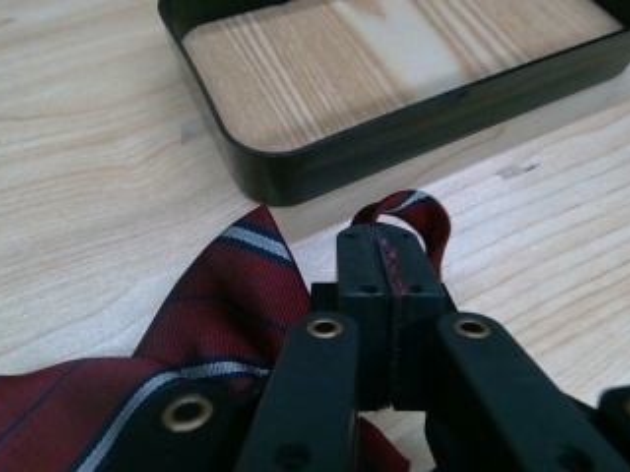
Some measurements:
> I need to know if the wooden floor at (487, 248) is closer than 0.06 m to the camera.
no
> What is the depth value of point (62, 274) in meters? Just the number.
0.141
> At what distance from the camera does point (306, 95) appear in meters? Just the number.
0.169
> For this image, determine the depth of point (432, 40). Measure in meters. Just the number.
0.187
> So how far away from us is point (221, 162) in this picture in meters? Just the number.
0.164
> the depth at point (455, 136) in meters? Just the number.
0.169
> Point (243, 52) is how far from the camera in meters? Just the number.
0.180
